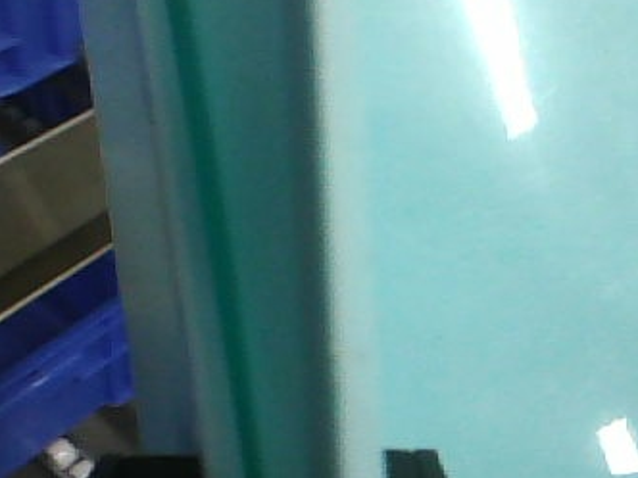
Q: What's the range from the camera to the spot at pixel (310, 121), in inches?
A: Around 3.4 inches
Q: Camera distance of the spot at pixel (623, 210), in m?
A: Around 0.206 meters
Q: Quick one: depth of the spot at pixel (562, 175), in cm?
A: Around 19.7 centimeters
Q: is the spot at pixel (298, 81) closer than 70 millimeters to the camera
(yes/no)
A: No
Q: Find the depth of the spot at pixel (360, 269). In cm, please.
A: Around 8.6 centimeters
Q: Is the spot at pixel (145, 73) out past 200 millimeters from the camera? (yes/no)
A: No
